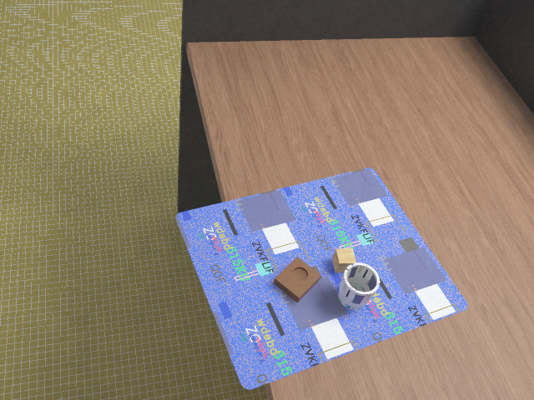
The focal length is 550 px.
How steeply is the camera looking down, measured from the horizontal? 50°.
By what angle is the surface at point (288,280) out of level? 1°.
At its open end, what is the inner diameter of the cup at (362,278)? 5.2 cm.
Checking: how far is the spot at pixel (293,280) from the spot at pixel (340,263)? 9.0 cm.
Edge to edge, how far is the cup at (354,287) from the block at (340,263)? 2.1 cm.
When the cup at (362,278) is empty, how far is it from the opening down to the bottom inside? 5.4 cm.
